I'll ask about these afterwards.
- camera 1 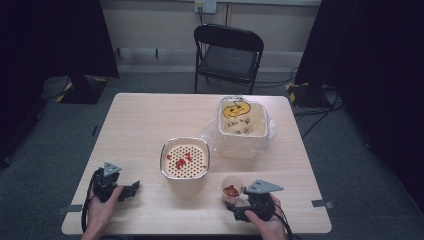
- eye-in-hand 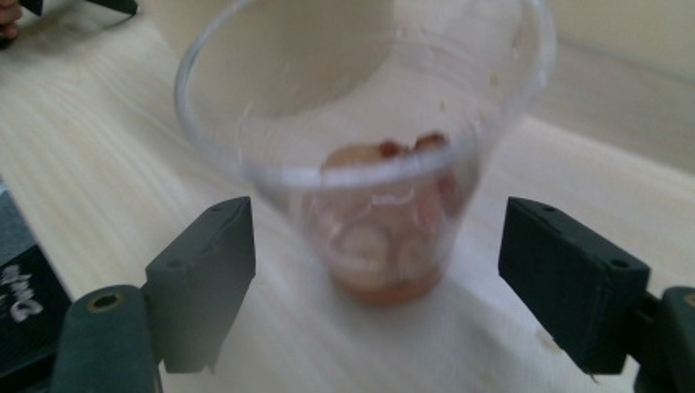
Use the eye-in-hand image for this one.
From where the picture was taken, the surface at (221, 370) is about 13.6 centimetres away.
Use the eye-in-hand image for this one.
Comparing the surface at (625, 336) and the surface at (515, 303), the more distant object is the surface at (515, 303).
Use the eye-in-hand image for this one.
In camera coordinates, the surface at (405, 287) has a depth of 13.3 centimetres.
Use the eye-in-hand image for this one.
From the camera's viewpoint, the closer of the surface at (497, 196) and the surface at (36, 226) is the surface at (497, 196).
